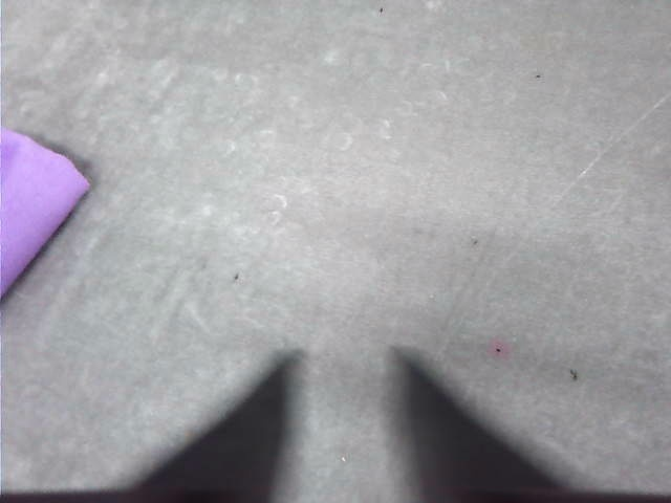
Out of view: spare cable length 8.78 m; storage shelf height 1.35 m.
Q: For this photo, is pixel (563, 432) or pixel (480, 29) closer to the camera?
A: pixel (563, 432)
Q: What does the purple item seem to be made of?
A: It seems to be a soft, matte material, perhaps foam or fabric.
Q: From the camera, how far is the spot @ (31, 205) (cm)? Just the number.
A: 30.5
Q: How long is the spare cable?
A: 8.78 m
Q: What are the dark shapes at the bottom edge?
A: They look like the two blurry fingers of the gripper.
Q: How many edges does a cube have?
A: 12 edges
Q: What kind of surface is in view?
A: A scuffed, flat grey surface
